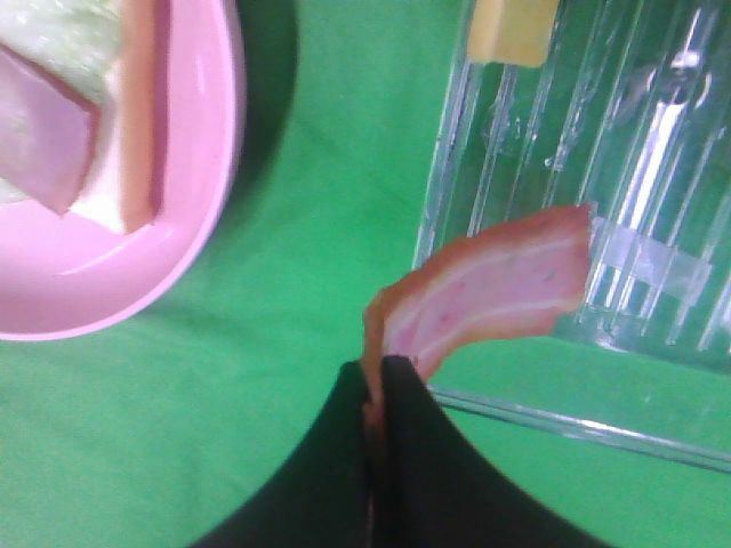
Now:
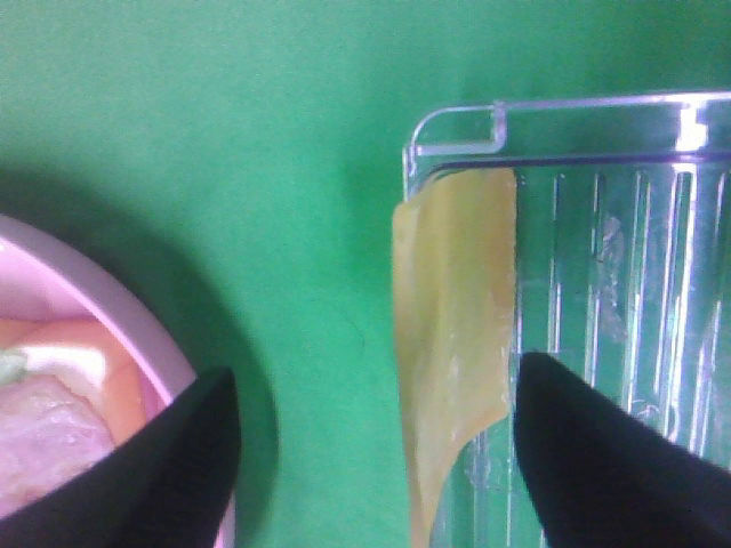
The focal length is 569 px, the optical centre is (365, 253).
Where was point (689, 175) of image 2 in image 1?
out of view
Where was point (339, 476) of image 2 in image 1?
[349, 131]
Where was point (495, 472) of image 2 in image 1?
[511, 135]
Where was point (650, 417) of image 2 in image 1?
[681, 90]
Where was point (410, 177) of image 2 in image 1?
out of view
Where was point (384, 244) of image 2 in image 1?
out of view
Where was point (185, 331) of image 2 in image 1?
out of view
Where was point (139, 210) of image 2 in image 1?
out of view
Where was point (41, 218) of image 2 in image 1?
out of view
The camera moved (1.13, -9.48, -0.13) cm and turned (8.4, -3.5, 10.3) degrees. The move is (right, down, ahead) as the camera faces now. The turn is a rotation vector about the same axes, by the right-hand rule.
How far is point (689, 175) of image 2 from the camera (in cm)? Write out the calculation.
Match in image 1: out of view, so can't triangulate
Depth by eye ~ 16.5 cm
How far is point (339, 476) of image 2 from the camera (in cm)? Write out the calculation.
Match in image 1: (349, 131)
Lens distortion: small
With the camera's turn undone = (349, 131) rotated by (-8.4, 3.5, -10.3) degrees = (370, 217)
Disparity in y = 217 - 476 = -259 px
Pixels from centre = 217 - 253 = -36 px
Depth = (focal length * move down - pixels from centre * move ahead) / disparity = (569 * (-9.48) - (-36) * (-0.13)) / (-259) = (-5394.12 - 4.68) / (-259) = -5398.8 / (-259) = 20.8 cm
